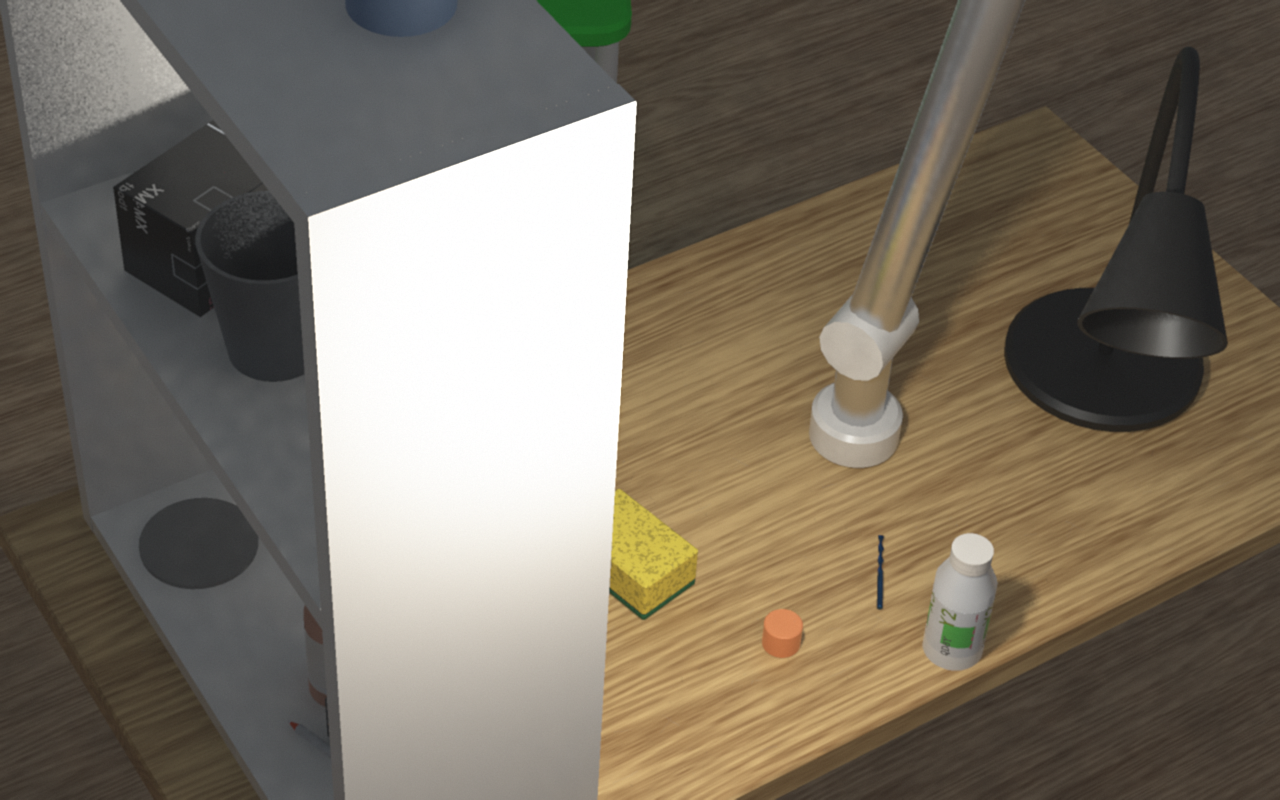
<question>I'd like the distance from the camera to the coaster seen at (198,543).
[1] 3.6 ft
[2] 6.2 ft</question>
<answer>2</answer>
<question>I'd like the distance from the camera to the cup seen at (254,306).
[1] 5.0 ft
[2] 2.9 ft
[3] 1.7 ft</question>
<answer>1</answer>
<question>I'd like the distance from the camera to the cylinder seen at (782,633).
[1] 2.7 ft
[2] 4.1 ft
[3] 1.8 ft
[4] 6.1 ft</question>
<answer>4</answer>
